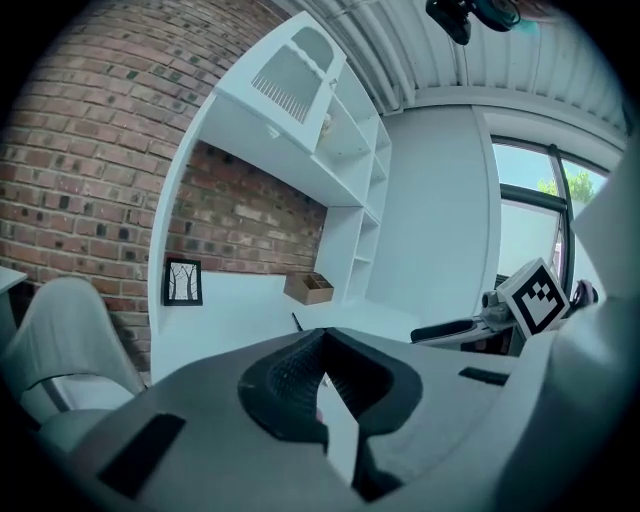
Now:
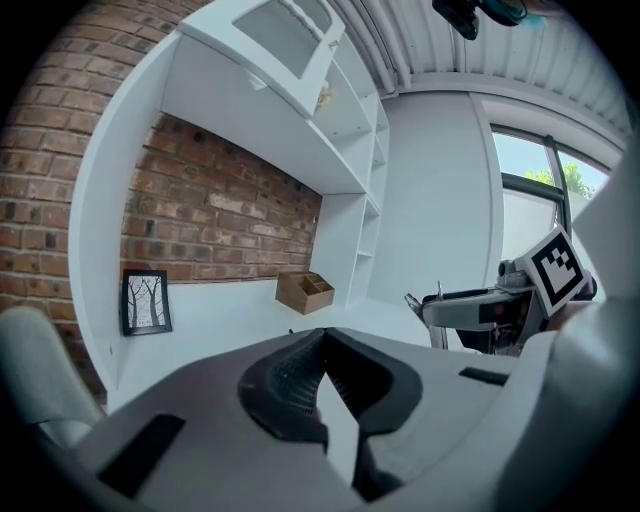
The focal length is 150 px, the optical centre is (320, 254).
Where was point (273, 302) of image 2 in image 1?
[281, 294]
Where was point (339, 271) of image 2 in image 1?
[338, 272]
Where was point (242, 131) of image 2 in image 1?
[262, 159]
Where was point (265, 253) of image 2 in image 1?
[277, 254]
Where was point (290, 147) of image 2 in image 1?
[299, 172]
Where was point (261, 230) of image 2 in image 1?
[275, 235]
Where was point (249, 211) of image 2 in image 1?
[266, 219]
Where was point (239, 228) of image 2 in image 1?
[257, 233]
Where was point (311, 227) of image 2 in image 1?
[317, 234]
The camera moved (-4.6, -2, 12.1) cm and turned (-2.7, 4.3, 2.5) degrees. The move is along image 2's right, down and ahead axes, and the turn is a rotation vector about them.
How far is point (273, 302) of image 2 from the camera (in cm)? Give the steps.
Match in image 1: (281, 294)
Lens distortion: small
Without the rotation = (281, 294) rotated by (2.7, -4.3, -2.5) degrees = (271, 289)
Shift in y = 289 − 302 = -13 px
Pixels from centre = 289 − 254 = 35 px
Depth = (focal length × move down − pixels from centre × move ahead) ÷ shift = (150 × (-2) − 35 × 12.1) ÷ (-13) = (-300 − 423.5) ÷ (-13) = -723.5 ÷ (-13) = 55.7 cm
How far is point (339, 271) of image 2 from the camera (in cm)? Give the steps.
Match in image 1: (338, 272)
Lens distortion: small
Without the rotation = (338, 272) rotated by (2.7, -4.3, -2.5) degrees = (327, 264)
Shift in x = 327 − 339 = -12 px
Pixels from centre = 327 − 320 = 7 px
Depth = (focal length × move right − pixels from centre × move ahead) ÷ shift = (150 × (-4.6) − 7 × 12.1) ÷ (-12) = (-690 − 84.7) ÷ (-12) = -774.7 ÷ (-12) = 64.6 cm
